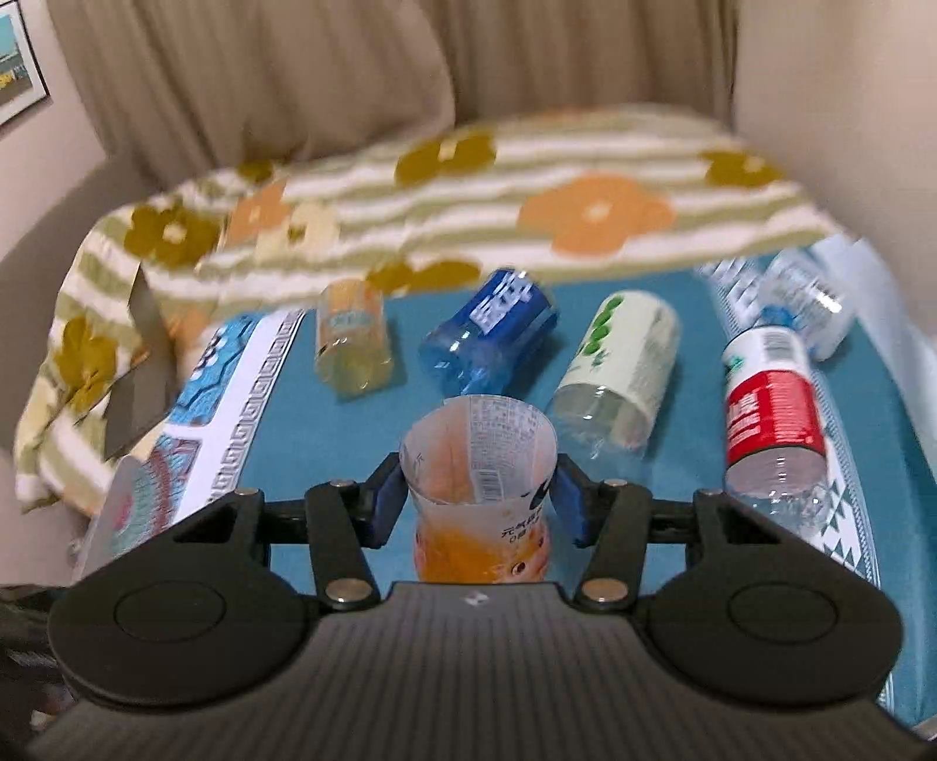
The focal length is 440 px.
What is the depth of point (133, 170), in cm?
116.2
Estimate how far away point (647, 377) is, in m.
0.23
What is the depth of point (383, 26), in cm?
95.3
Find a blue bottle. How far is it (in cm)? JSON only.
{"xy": [473, 352], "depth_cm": 26.9}
